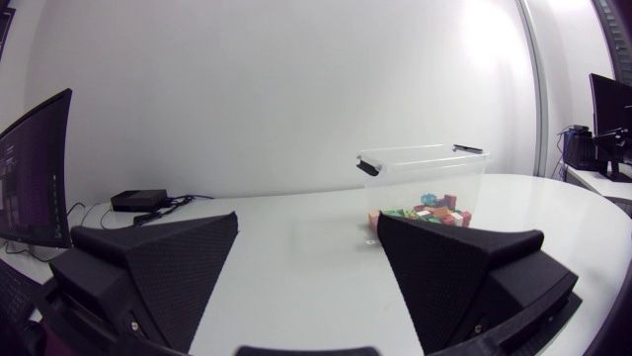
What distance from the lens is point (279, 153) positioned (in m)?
0.792

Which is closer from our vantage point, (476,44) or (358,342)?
(358,342)

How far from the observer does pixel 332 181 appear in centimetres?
81.9

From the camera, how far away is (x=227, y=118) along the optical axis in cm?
76.0

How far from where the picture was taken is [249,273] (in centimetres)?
35.9

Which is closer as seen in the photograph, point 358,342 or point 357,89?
point 358,342

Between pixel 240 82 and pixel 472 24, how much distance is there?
3.655 ft

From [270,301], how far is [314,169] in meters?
0.556

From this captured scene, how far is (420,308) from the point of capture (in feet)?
0.208

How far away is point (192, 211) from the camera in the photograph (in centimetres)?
67.3

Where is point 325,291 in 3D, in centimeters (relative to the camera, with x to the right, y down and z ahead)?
(2.9, 20.2, 30.7)

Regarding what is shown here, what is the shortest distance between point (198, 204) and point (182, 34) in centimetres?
67.1

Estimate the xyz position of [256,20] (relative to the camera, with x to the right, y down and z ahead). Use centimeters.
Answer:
(-18.6, -52.0, 69.5)

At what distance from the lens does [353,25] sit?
714 millimetres

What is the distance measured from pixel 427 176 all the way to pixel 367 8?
0.708m

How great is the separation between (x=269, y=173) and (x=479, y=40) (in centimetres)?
116.8

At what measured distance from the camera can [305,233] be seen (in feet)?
1.660

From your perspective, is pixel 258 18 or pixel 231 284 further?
pixel 258 18

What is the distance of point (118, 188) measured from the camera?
2.578 feet

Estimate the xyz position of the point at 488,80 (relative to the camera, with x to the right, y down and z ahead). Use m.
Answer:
(0.877, -0.389, 0.764)

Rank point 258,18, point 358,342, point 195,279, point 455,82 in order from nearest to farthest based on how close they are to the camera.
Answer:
point 195,279, point 358,342, point 258,18, point 455,82

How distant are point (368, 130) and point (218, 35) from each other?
668mm

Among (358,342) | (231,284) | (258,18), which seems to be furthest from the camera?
(258,18)
